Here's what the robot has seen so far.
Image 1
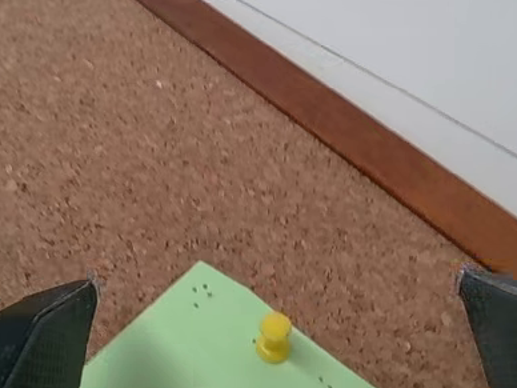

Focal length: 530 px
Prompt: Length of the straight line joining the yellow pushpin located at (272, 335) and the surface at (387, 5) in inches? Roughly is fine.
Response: Just about 7 inches.

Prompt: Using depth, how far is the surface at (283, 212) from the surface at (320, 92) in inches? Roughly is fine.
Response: Around 2 inches, point to point.

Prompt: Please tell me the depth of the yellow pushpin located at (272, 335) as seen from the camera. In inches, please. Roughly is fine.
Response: It's about 4 inches away.

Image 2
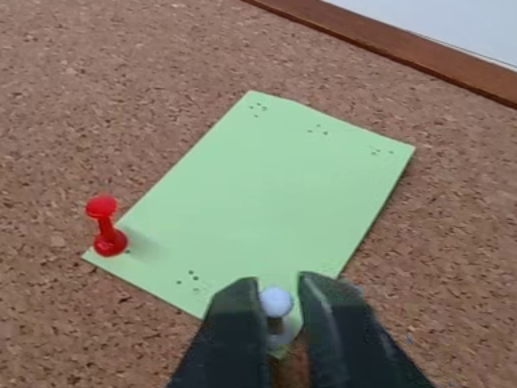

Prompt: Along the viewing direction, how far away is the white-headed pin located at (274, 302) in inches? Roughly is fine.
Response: It's 4 inches away.

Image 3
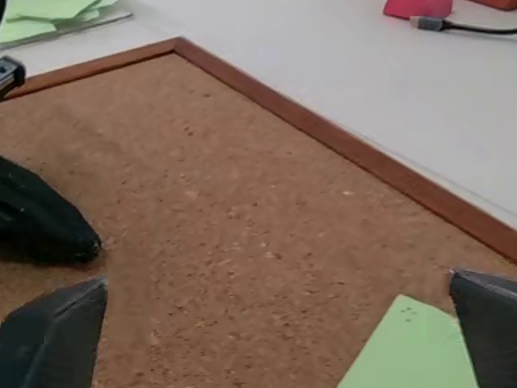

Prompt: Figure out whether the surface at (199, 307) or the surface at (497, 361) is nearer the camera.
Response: It's the surface at (497, 361).

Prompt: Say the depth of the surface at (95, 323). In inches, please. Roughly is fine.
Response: Looks like 4 inches.

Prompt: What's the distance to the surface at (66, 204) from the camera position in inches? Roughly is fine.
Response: Depth: 8 inches.

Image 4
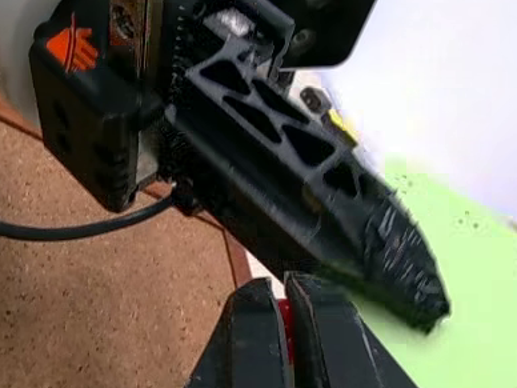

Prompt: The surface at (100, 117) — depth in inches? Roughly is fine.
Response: About 4 inches.

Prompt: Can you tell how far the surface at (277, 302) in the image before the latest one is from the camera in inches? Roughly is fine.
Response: 8 inches from the camera.

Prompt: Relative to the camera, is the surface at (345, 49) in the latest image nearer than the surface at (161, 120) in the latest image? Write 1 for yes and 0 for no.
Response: 0

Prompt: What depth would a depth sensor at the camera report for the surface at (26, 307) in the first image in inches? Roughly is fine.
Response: Approximately 3 inches.

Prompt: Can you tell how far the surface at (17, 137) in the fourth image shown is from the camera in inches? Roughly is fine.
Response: It's 10 inches away.

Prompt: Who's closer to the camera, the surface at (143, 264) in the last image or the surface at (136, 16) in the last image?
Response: The surface at (136, 16) in the last image sits closer.

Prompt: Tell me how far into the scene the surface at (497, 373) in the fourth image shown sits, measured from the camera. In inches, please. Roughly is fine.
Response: It's 5 inches away.

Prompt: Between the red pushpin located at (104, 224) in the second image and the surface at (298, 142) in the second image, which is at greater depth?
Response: The surface at (298, 142) in the second image sits farther back.

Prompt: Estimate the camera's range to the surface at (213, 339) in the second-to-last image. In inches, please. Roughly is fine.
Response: It's 7 inches away.

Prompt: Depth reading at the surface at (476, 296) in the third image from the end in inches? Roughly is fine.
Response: Maybe 4 inches.

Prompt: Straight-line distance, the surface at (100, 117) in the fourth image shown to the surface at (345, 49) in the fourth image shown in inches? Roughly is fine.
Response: My estimate is 4 inches.

